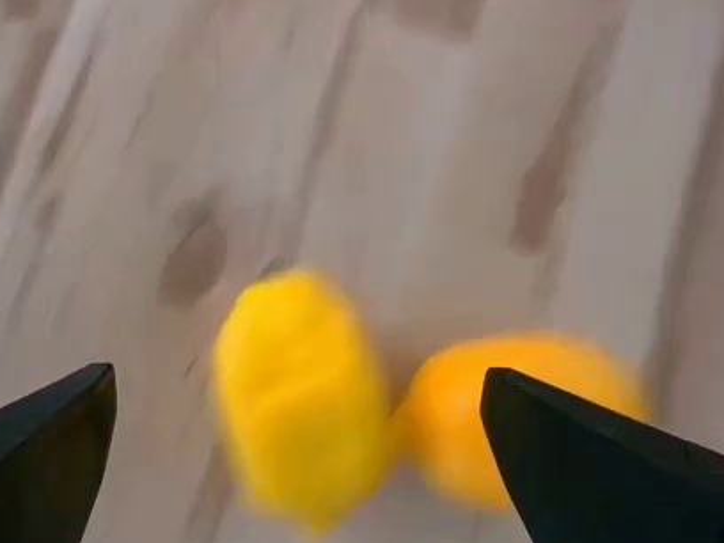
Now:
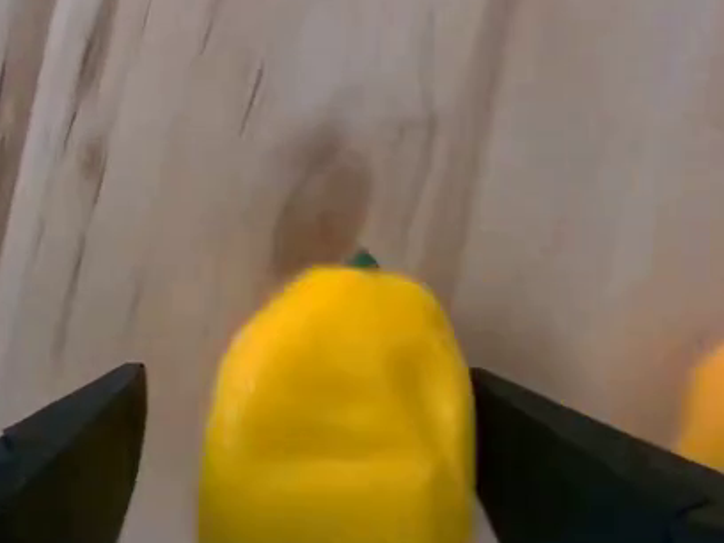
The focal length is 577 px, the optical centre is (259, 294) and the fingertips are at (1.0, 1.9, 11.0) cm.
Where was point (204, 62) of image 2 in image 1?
[129, 158]
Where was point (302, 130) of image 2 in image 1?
[190, 203]
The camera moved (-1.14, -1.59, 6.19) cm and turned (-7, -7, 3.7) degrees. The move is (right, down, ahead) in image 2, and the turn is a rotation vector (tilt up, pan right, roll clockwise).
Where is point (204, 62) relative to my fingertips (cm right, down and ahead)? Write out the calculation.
Match in image 1: (129, 158)
Lens distortion: small
Corrected for the turn = (129, 158) rotated by (7, 7, -3.7) degrees = (187, 91)
Shift in y = 91 - 62 = 29 px
Pixels from centre = 91 - 294 = -203 px
Depth = (focal length * move down - pixels from centre * move ahead) / shift = (577 * (-1.59) - (-203) * 6.19) / 29 = (-917.43 - (-1256.57)) / 29 = 339.14 / 29 = 11.7 cm
Right of the camera = (x - centre x) * depth / focal length = (204 - 259) * 11.7 / 577 = -1.1 cm
Down from the camera = (y - centre y) * depth / focal length = (62 - 294) * 11.7 / 577 = -4.7 cm
From the fingertips = (right, down, depth) - fingertips = (-1.1, -4.7, 11.7) - (1.0, 1.9, 11.0) = (-2.1, -6.6, 0.7) cm
Between the fingers? no
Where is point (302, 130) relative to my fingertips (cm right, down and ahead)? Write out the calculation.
Match in image 1: (190, 203)
Lens distortion: small
Corrected for the turn = (190, 203) rotated by (7, 7, -3.7) degrees = (252, 132)
Shift in x = 252 - 302 = -50 px
Pixels from centre = 252 - 259 = -7 px
Depth = (focal length * move right - pixels from centre * move ahead) / shift = (577 * (-1.14) - (-7) * 6.19) / (-50) = (-657.78 - (-43.33)) / (-50) = -614.45 / (-50) = 12.3 cm
Right of the camera = (x - centre x) * depth / focal length = (302 - 259) * 12.3 / 577 = 0.9 cm
Down from the camera = (y - centre y) * depth / focal length = (130 - 294) * 12.3 / 577 = -3.5 cm
From the fingertips = (right, down, depth) - fingertips = (0.9, -3.5, 12.3) - (1.0, 1.9, 11.0) = (-0.1, -5.4, 1.3) cm
Between the fingers? no
